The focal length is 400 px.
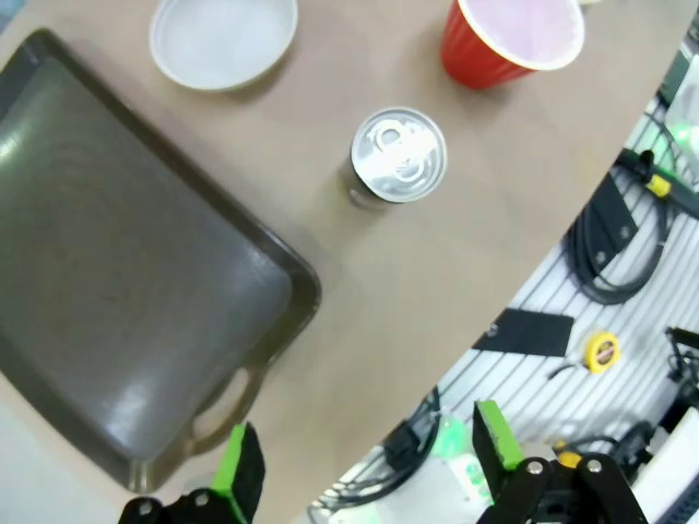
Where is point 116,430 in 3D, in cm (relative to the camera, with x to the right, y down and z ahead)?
(-21.2, 15.1, 31.0)

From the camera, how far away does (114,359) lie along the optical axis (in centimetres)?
30.2

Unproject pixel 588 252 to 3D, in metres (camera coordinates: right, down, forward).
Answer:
(0.366, -0.026, 0.509)

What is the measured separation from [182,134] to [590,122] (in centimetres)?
39.6

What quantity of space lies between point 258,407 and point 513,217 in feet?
0.950

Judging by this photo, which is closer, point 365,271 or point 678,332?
point 365,271

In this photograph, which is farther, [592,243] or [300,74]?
[592,243]

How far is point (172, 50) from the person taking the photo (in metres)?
0.269

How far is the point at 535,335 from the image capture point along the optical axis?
52.1cm

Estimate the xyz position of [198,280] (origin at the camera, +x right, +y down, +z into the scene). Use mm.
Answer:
(-116, 8, 307)

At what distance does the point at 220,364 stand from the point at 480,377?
0.378 m

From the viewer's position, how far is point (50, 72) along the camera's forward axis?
9.90 inches

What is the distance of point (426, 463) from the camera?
512 millimetres

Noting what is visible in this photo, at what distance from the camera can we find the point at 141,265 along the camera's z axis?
29.7 cm

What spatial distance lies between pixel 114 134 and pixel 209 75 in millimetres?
92

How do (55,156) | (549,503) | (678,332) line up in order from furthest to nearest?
1. (678,332)
2. (55,156)
3. (549,503)

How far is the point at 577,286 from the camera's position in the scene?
0.541 m

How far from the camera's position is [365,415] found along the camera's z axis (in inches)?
13.64

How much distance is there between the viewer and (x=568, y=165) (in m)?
0.344

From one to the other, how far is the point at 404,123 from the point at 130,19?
0.272m

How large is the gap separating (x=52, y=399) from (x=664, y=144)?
3.073ft

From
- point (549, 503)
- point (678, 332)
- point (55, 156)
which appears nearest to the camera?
point (549, 503)

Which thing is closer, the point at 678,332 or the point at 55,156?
the point at 55,156
